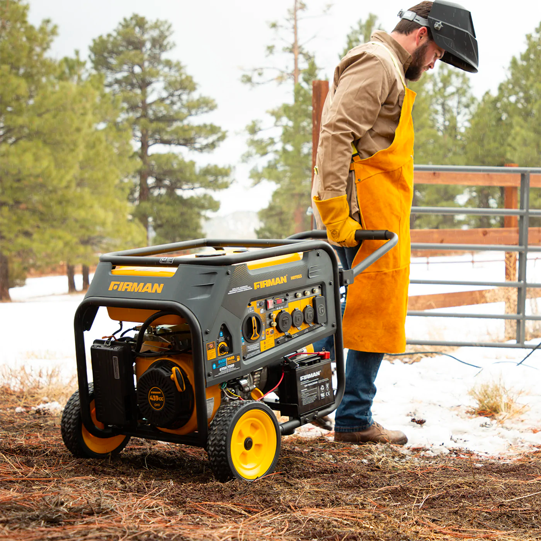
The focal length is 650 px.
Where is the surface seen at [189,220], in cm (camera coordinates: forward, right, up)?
(1997, -249, 152)

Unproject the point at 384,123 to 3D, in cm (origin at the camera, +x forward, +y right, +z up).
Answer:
(291, 51, 66)

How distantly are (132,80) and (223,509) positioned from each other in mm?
20936

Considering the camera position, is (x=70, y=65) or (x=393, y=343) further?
(x=70, y=65)

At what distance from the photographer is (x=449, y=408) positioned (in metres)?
3.77

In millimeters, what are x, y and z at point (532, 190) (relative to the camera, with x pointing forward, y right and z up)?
(19156, 7682, 2359)

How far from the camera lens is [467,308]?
10008 mm

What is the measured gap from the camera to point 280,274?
2514 millimetres

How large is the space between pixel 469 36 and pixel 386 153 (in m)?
0.68

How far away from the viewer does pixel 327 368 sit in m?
2.74

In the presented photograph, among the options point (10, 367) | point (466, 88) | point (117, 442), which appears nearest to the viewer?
point (117, 442)

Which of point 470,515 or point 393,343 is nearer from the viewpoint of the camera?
point 470,515

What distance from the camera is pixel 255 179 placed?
21828 millimetres

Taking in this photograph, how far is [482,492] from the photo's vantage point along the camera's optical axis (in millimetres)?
2367

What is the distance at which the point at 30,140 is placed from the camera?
1480 cm

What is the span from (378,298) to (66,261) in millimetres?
14144

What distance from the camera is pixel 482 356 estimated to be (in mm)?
4984

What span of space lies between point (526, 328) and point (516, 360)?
1604 millimetres

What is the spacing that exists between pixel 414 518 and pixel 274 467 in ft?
1.93

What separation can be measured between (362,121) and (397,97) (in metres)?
0.23

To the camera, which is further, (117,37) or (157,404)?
(117,37)

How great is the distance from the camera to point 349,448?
303 cm

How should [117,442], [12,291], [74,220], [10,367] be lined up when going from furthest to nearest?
[12,291], [74,220], [10,367], [117,442]
